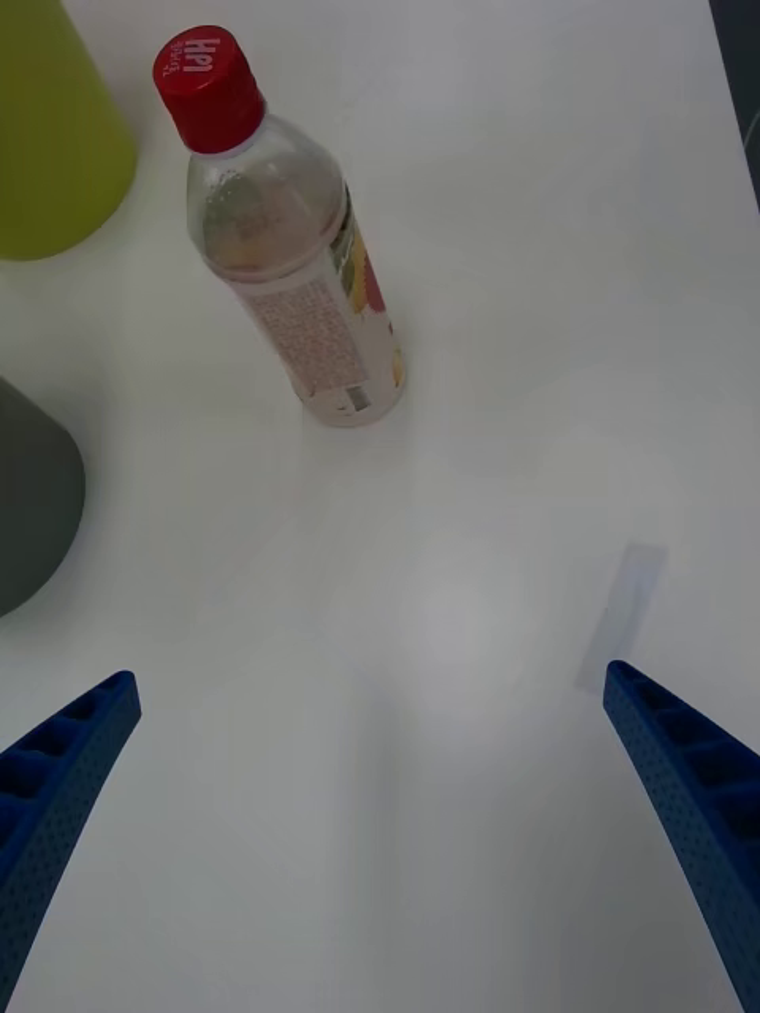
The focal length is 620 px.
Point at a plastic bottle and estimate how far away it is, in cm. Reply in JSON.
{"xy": [295, 271], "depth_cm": 24.7}
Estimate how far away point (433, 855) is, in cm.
29.4
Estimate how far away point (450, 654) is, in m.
0.318
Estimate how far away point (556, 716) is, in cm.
30.2
